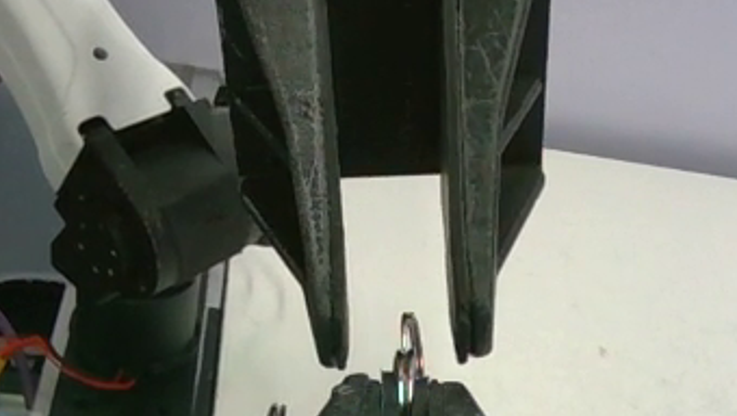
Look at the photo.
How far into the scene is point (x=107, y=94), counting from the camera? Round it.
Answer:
approximately 0.44 metres
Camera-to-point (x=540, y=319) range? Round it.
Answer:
approximately 0.61 metres
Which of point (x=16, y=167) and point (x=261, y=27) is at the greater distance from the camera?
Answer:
point (x=16, y=167)
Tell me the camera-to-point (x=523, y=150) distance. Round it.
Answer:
approximately 0.22 metres
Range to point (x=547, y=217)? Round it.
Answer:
approximately 0.70 metres
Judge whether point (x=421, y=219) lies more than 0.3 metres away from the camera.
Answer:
yes
